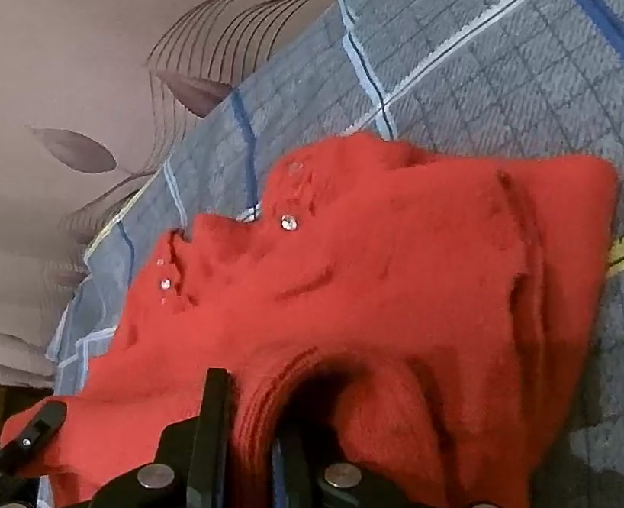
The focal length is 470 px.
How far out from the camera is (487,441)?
9.4cm

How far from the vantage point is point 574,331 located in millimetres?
101

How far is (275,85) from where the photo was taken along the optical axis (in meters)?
0.278

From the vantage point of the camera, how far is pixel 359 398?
0.100m

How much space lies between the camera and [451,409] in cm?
9.9

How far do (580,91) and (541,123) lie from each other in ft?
0.059

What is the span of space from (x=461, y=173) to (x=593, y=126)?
1.94 inches

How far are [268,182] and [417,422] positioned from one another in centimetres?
15.0

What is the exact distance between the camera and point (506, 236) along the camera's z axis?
10.7 centimetres

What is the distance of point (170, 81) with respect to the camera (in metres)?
0.317

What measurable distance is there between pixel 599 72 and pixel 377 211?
8.7 cm

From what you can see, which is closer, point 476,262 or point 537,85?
point 476,262

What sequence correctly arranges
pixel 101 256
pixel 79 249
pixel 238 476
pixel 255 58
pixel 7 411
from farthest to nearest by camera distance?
pixel 7 411, pixel 79 249, pixel 101 256, pixel 255 58, pixel 238 476

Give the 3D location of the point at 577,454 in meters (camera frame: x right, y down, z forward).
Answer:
(0.069, 0.049, 0.098)

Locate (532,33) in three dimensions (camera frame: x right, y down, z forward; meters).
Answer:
(0.083, -0.079, 0.145)

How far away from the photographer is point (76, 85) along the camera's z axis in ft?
1.022

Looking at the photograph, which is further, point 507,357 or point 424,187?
point 424,187

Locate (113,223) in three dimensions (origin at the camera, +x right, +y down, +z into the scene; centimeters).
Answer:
(-20.4, -3.2, 45.5)

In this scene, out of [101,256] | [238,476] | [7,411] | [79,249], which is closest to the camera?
[238,476]

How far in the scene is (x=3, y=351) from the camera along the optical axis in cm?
75.3

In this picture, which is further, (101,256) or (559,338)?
(101,256)

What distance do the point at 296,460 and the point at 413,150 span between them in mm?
114
